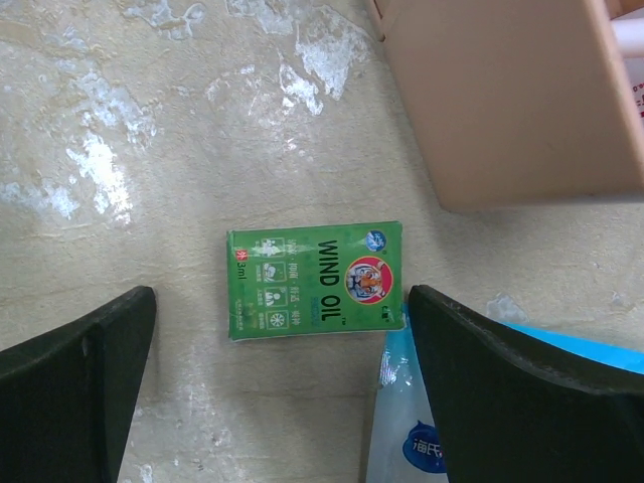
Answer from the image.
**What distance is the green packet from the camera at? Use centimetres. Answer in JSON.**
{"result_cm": 13.6}

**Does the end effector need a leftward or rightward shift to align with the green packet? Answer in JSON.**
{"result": "right"}

